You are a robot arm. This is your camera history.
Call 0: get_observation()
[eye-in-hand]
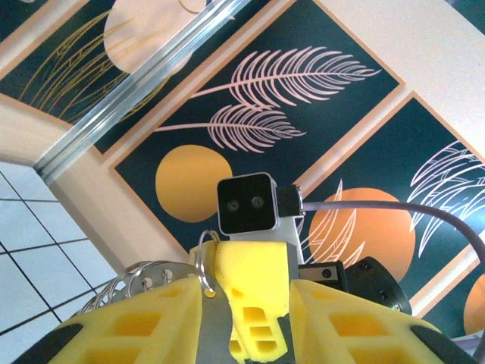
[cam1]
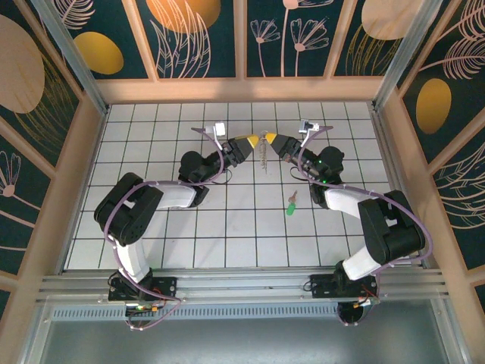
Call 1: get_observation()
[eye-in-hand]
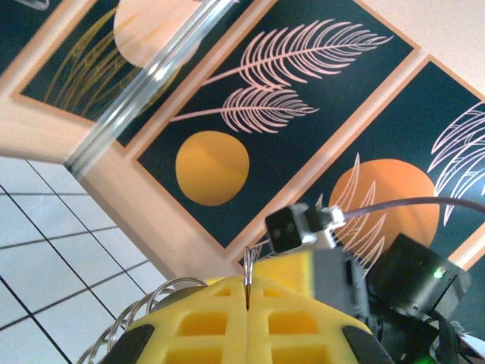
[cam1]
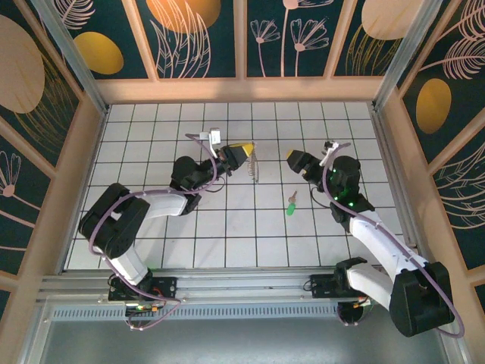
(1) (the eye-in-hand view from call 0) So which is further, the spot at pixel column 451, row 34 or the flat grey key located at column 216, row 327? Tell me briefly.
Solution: the spot at pixel column 451, row 34
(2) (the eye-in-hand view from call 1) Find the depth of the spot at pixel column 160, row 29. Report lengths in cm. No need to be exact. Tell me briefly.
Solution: Maybe 65 centimetres.
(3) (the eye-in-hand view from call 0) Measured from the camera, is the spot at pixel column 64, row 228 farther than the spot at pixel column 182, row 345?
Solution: Yes
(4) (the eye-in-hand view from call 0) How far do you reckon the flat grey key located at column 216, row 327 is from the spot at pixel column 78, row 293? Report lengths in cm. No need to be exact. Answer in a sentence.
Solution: It comes to 43 centimetres.
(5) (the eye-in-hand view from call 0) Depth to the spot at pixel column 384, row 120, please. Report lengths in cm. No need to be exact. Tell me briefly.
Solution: Close to 67 centimetres.
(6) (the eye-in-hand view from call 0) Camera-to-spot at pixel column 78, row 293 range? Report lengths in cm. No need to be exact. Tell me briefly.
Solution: Estimated at 46 centimetres.
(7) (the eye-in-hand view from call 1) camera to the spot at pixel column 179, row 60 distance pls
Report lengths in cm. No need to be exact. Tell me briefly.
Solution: Looks like 72 centimetres.
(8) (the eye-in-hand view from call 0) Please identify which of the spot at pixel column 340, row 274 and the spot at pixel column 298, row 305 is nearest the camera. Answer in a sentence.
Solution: The spot at pixel column 298, row 305 is closer.
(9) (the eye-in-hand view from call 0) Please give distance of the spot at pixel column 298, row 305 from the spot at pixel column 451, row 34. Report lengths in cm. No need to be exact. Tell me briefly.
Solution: Approximately 83 centimetres.
